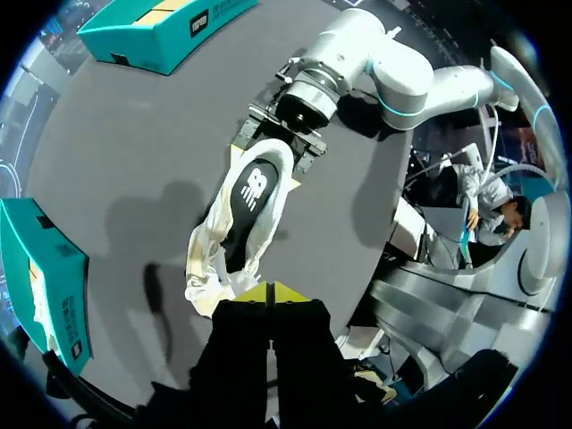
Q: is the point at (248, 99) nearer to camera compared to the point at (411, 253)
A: Yes.
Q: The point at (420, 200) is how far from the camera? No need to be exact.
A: 43 inches.
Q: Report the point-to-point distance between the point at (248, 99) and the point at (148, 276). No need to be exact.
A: 15 inches.
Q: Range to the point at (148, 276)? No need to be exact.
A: 11 inches.
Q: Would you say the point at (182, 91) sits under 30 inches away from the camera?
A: Yes.
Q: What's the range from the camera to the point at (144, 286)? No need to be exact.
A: 11 inches.
